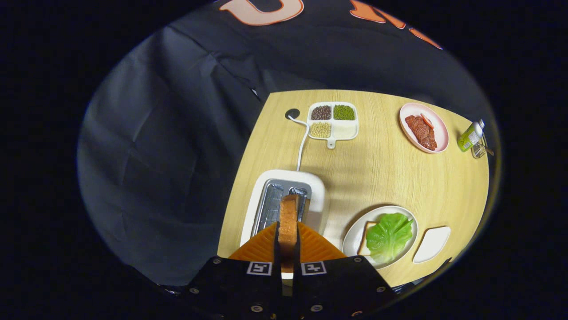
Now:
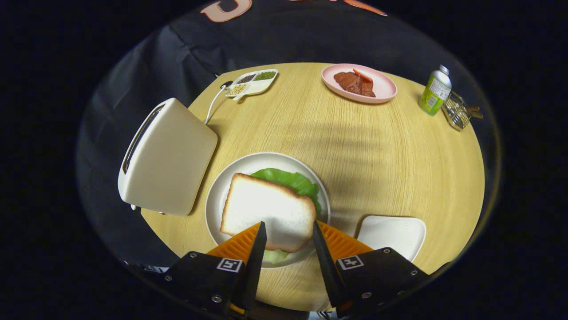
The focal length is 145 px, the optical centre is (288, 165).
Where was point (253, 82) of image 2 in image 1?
[335, 121]
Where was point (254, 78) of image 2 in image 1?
[332, 114]
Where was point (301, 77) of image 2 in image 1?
[378, 117]
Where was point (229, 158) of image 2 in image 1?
[347, 210]
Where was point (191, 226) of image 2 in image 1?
hidden
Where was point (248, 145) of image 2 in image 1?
[361, 197]
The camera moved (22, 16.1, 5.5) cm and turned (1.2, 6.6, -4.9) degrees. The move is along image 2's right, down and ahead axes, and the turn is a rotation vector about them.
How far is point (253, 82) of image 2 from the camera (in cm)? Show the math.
Match in image 1: (335, 121)
Lens distortion: too large to triangulate
Depth by eye ≈ 37.7 cm
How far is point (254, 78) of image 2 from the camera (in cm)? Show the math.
Match in image 1: (332, 114)
Lens distortion: too large to triangulate
Depth by eye ≈ 39.2 cm
